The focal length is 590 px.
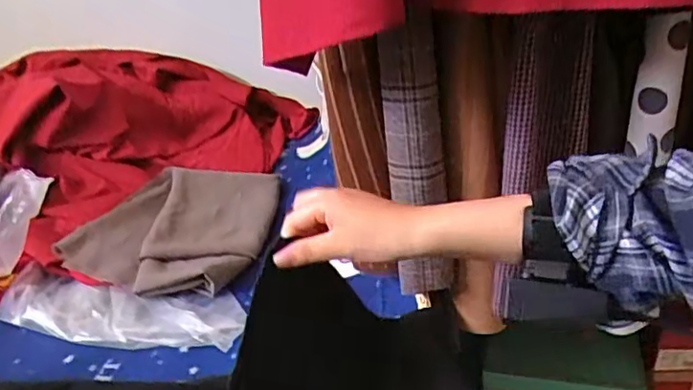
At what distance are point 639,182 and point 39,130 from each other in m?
0.88

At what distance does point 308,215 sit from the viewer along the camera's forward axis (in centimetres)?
46.1

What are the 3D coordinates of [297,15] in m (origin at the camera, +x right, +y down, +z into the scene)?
(-0.038, -0.137, 0.449)

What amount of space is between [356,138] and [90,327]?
41.2 centimetres

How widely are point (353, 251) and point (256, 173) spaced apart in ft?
1.82

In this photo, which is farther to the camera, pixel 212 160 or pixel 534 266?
pixel 212 160

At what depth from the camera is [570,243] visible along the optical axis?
390mm

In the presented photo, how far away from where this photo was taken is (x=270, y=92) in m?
1.15

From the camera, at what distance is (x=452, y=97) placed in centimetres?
57.1

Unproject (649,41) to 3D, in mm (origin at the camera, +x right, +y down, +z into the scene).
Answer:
(287, -145, 557)

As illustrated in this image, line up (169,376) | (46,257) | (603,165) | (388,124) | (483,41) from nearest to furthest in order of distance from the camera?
(603,165), (483,41), (388,124), (169,376), (46,257)

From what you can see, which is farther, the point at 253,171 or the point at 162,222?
the point at 253,171

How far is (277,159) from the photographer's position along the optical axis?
3.380 feet

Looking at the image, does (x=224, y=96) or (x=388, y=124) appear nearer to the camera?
(x=388, y=124)

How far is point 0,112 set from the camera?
0.96 m

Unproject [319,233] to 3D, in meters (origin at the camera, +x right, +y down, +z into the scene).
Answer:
(-0.021, 0.030, 0.463)

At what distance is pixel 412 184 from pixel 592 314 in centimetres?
23.0

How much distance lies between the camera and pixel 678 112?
0.57m

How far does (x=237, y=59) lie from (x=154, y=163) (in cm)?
27.2

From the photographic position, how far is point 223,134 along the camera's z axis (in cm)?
109.3

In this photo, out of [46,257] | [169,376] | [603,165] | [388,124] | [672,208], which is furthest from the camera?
[46,257]

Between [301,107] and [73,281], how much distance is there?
0.54 meters

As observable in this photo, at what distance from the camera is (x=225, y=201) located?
0.94m
